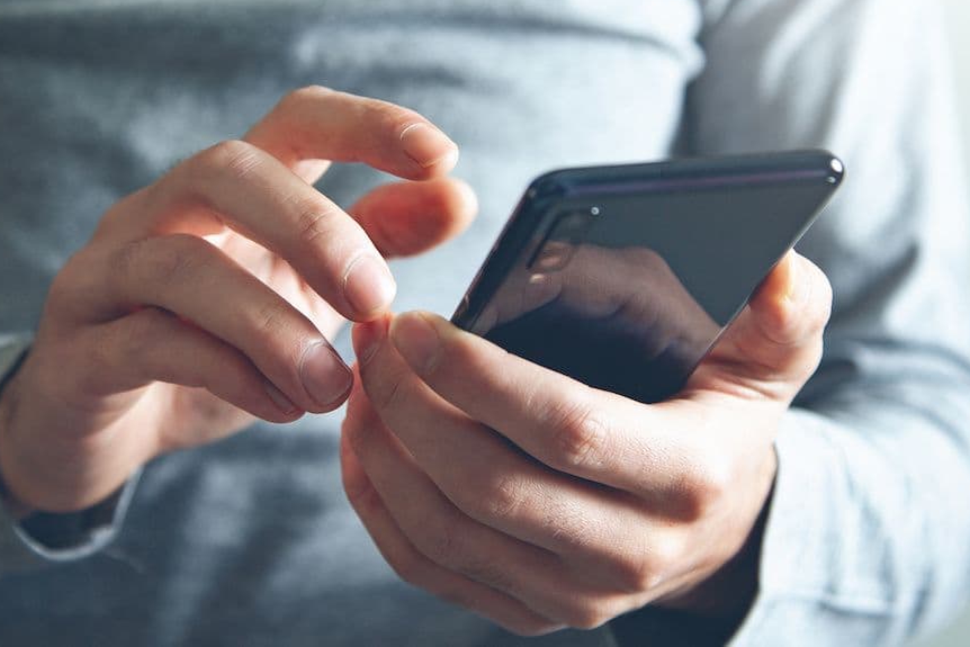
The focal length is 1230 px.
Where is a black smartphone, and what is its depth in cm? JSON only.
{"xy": [643, 264], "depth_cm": 29.0}
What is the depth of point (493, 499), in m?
0.298
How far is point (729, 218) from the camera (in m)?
0.280
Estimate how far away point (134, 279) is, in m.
0.319
